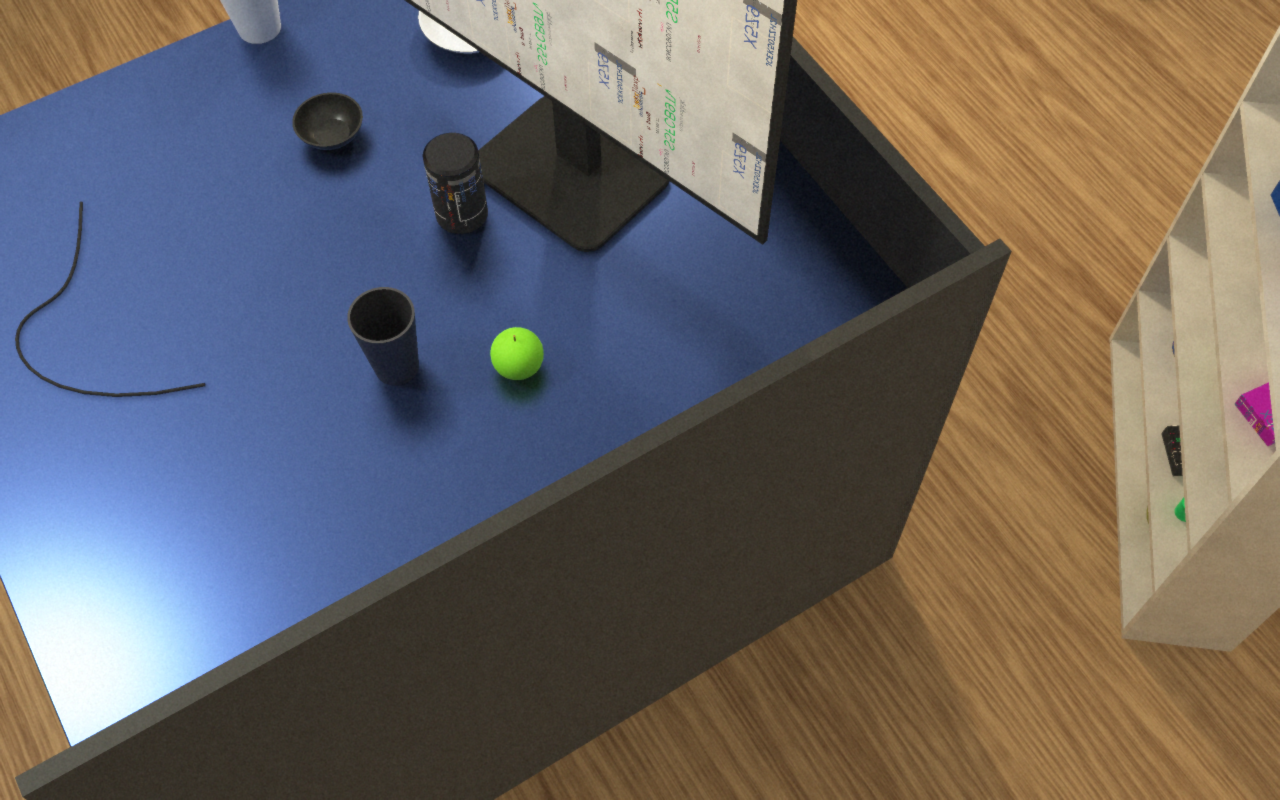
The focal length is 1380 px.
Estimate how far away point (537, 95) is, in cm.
183.0
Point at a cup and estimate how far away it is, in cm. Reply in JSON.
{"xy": [385, 323], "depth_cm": 159.1}
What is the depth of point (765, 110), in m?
1.373
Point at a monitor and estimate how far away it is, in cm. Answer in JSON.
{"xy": [637, 94], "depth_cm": 151.6}
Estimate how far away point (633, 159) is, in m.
1.762
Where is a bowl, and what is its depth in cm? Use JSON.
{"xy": [327, 120], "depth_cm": 180.5}
